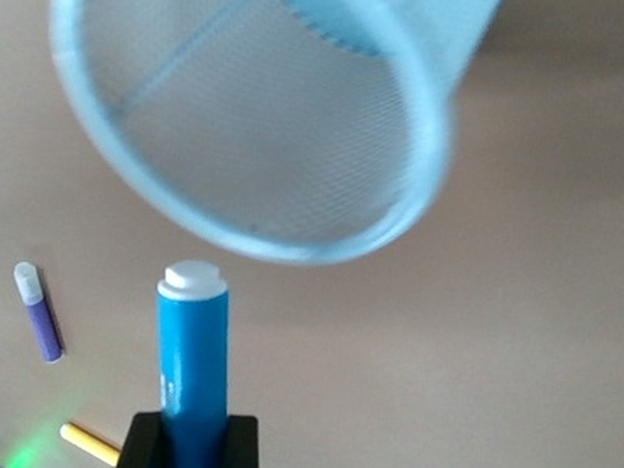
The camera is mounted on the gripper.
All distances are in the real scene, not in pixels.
The distance of the spot at pixel [513, 129] from the spot at pixel [271, 337] is about 8.3 inches.
From where the picture was taken, the spot at pixel [377, 114] is about 8.0 inches away.
In terms of distance to the camera, between the spot at pixel [494, 151] and the spot at pixel [376, 205] the larger belongs to the spot at pixel [494, 151].
The vector from the spot at pixel [405, 80] to the spot at pixel [323, 465] has a length of 16.6 inches.
